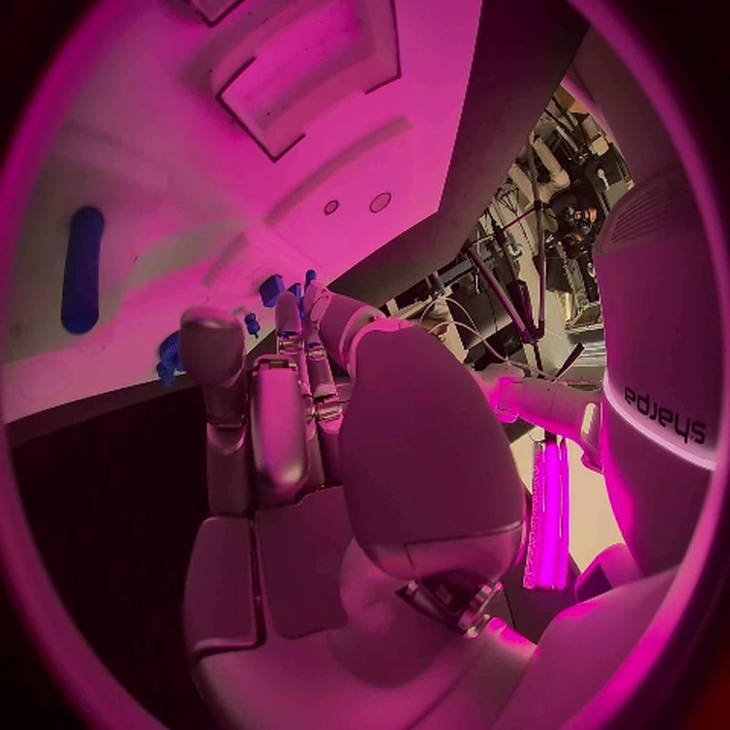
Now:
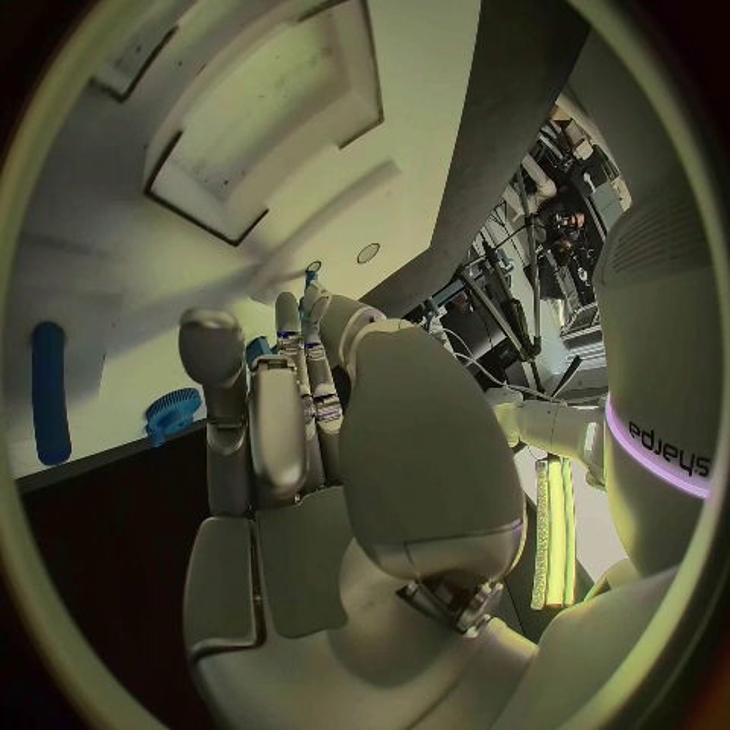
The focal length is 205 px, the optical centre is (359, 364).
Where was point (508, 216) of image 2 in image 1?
[520, 203]
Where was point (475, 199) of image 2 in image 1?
[482, 169]
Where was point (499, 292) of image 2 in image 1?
[506, 275]
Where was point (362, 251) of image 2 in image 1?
[375, 199]
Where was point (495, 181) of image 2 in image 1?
[501, 154]
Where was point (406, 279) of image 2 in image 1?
[414, 242]
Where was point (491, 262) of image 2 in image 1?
[500, 244]
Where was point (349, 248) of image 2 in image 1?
[363, 194]
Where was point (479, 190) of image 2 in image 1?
[487, 160]
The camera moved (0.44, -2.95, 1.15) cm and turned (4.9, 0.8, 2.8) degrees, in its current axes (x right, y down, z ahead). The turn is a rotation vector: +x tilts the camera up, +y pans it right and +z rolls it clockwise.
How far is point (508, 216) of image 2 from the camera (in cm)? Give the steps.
In image 1: (520, 203)
Lens distortion: too large to triangulate
Depth by eye ≈ 218.3 cm
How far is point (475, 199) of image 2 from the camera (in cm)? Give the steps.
In image 1: (482, 169)
Lens distortion: too large to triangulate
Depth by eye ≈ 19.6 cm
